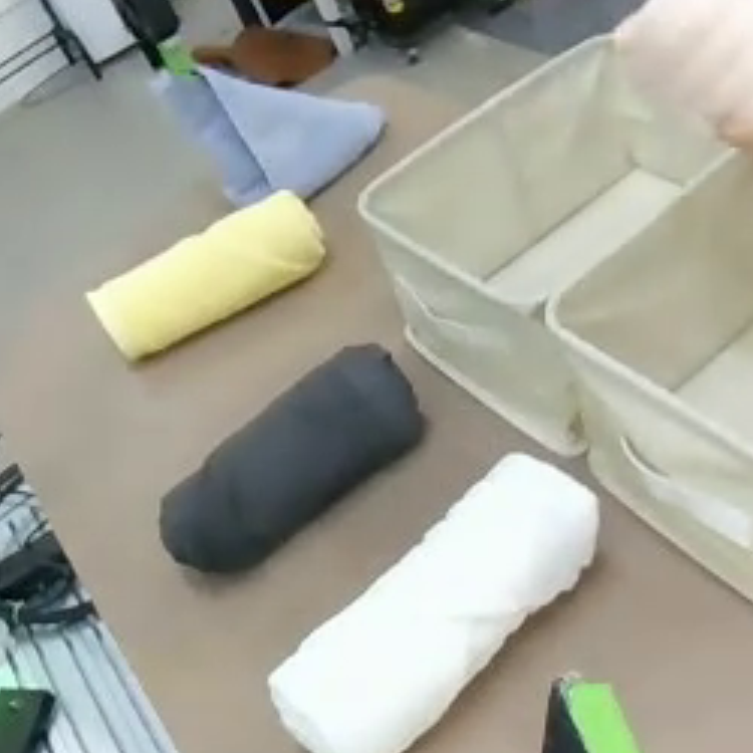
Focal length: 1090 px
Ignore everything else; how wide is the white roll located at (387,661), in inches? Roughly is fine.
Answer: 3 in
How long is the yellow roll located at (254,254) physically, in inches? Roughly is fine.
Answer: 8 in
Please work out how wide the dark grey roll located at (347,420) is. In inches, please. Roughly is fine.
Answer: 3 in
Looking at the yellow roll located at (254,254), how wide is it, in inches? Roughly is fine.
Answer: 3 in
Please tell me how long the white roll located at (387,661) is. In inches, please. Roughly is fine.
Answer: 9 in
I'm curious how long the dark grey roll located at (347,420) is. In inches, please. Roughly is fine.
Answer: 8 in
